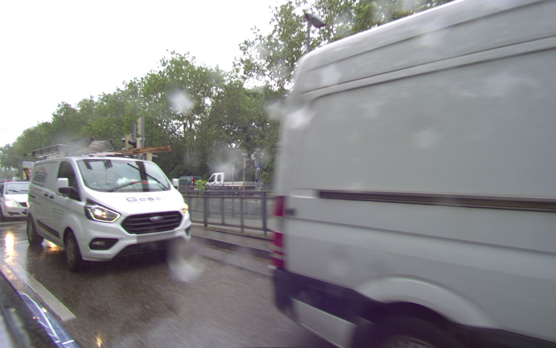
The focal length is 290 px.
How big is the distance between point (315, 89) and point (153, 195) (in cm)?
398

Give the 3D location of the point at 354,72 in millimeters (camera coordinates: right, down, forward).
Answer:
(563, -679, 2010)

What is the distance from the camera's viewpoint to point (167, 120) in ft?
154

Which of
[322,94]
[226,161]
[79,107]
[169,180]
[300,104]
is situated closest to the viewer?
[322,94]

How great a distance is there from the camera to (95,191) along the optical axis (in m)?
4.65

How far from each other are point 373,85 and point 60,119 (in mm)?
80234

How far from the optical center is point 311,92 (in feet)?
7.19

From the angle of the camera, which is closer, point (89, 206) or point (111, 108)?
point (89, 206)

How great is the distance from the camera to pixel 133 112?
43.8 metres

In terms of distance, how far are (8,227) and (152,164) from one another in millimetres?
6666

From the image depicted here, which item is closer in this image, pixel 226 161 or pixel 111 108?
pixel 226 161

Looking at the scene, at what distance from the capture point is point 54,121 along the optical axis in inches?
2545

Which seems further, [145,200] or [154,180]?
[154,180]

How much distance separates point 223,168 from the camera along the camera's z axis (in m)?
44.8

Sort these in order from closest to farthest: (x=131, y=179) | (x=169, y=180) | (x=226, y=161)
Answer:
(x=131, y=179) < (x=169, y=180) < (x=226, y=161)

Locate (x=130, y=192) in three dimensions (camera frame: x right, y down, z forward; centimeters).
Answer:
(-247, 32, 499)

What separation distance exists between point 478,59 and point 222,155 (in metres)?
46.3

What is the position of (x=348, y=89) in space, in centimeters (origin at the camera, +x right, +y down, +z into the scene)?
(53, -58, 205)

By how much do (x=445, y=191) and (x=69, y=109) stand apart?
81.0 m

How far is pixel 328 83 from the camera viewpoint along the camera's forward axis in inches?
83.3

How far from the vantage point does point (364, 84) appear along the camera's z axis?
1988mm

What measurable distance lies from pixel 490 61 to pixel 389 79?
1.72 feet

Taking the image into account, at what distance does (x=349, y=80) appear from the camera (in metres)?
2.02
